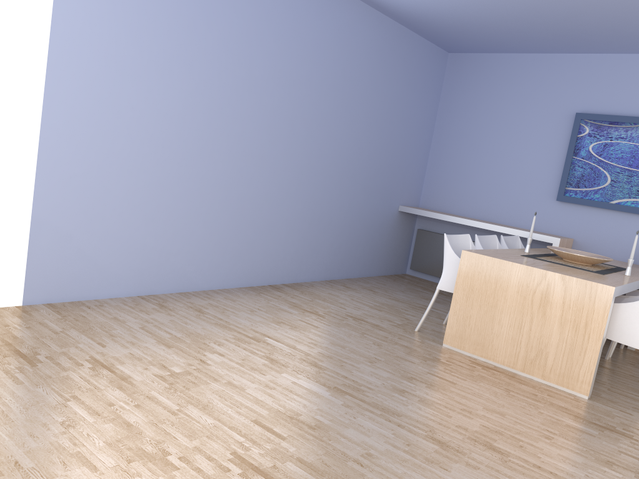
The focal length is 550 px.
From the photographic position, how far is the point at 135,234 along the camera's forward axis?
3.85m

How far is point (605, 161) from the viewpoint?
213 inches

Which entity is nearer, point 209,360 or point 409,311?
point 209,360

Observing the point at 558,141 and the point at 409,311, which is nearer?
the point at 409,311

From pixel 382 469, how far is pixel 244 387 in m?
0.85

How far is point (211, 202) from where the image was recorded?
4.30 meters

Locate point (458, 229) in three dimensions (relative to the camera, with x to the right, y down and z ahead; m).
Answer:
(1.62, -0.12, 6.46)

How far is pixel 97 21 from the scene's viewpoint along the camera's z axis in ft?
10.9

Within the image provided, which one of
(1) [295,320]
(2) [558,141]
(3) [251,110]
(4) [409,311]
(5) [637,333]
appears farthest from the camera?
(2) [558,141]

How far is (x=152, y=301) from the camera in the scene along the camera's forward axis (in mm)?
3901

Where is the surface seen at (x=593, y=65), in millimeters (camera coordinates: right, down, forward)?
(2753, -1750, 5554)

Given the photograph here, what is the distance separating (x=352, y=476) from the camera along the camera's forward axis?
210cm

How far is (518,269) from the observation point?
12.1 feet

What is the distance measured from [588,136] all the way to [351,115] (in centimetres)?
238

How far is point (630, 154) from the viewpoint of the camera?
528 centimetres

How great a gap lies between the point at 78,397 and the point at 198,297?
1.89 metres

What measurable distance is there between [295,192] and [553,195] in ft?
9.12

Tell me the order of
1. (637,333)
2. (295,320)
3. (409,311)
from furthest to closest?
1. (409,311)
2. (295,320)
3. (637,333)

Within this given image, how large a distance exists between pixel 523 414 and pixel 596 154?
3.46 m

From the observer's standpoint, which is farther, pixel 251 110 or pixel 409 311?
pixel 409 311

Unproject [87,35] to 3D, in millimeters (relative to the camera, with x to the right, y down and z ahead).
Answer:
(-1389, -1221, 3307)

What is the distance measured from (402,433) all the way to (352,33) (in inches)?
151

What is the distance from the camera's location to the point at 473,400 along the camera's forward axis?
3075mm
